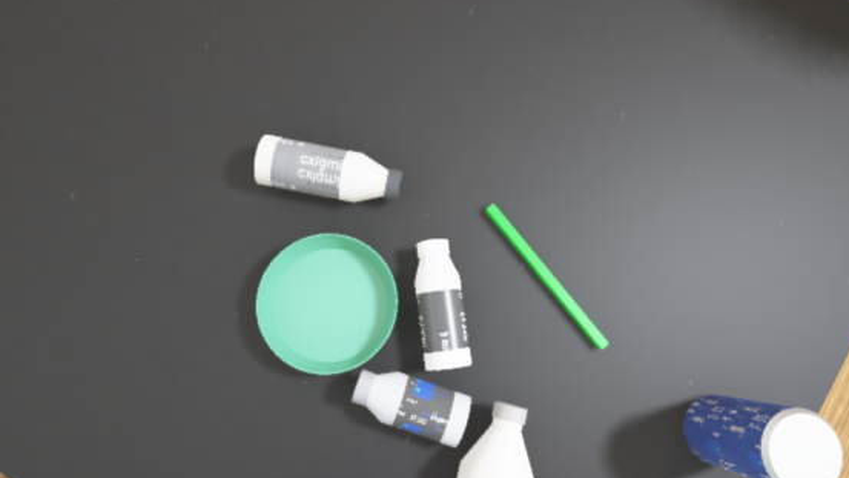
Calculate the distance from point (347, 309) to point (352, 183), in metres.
0.123 meters
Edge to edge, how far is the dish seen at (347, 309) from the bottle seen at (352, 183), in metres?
0.037 meters
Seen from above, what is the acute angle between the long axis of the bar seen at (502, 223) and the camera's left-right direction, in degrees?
52°
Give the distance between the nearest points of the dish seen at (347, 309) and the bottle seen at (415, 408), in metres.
0.006 meters
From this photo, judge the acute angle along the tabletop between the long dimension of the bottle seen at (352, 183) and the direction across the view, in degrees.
10°
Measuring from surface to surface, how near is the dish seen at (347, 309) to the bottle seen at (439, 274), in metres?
0.019 meters
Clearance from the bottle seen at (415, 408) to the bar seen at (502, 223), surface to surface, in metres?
0.132 meters
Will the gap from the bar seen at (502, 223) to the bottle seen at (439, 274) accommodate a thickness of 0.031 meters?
Yes
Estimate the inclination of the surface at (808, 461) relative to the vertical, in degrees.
90°
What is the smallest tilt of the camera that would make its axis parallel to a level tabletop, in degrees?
79°
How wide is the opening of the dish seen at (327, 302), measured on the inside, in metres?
0.128 meters
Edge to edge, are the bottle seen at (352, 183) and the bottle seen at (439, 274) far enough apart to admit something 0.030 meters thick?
Yes
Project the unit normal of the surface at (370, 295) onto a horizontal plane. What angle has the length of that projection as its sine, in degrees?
0°
